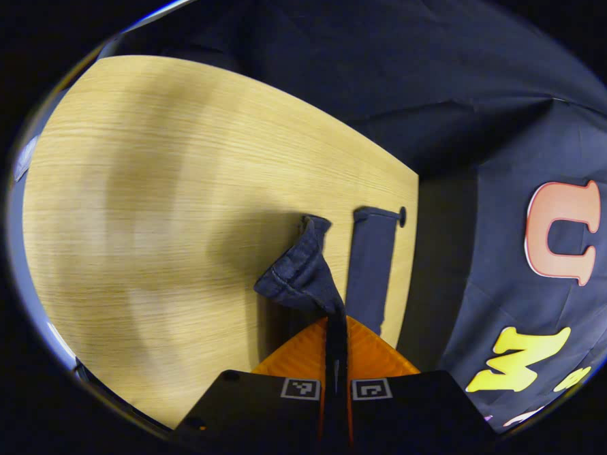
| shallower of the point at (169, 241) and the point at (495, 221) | the point at (169, 241) |
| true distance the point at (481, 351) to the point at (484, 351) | 0.012 m |
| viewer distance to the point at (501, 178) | 0.371 m |
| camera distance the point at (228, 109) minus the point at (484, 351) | -0.217 m |
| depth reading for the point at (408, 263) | 0.552 m |
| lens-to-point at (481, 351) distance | 0.383 m |
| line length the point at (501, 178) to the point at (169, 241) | 0.656 m |
